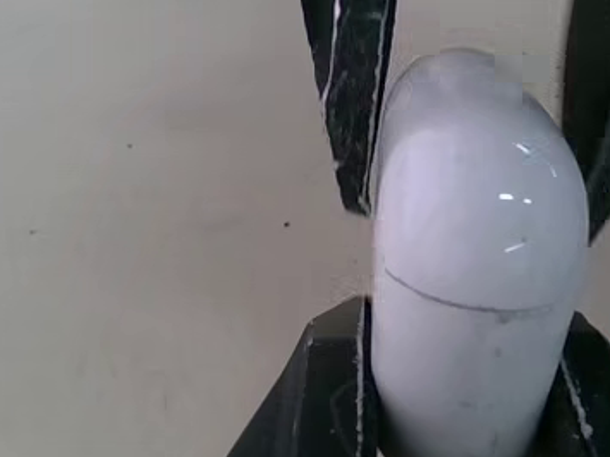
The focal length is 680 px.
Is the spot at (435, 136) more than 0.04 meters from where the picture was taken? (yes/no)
Yes.
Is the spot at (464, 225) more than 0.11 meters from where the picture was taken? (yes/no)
No.
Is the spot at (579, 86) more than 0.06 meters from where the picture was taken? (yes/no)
Yes.
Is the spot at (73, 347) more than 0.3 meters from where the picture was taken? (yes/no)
No.
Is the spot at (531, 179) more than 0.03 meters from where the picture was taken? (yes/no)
Yes.
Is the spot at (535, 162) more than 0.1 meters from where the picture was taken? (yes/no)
No.
